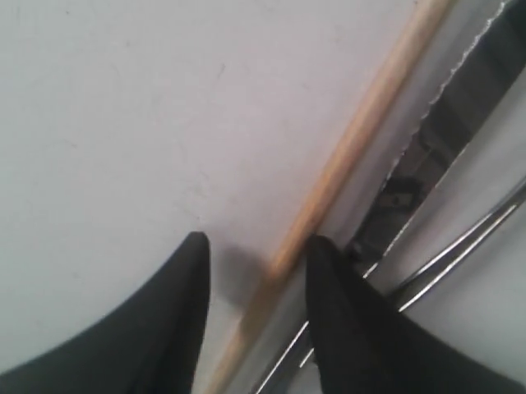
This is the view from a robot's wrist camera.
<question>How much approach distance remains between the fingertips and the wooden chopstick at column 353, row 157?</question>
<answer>20 millimeters</answer>
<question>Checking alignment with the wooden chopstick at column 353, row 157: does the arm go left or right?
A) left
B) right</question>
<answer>B)</answer>
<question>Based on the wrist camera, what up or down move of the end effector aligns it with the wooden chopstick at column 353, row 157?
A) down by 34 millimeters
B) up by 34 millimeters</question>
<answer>B)</answer>
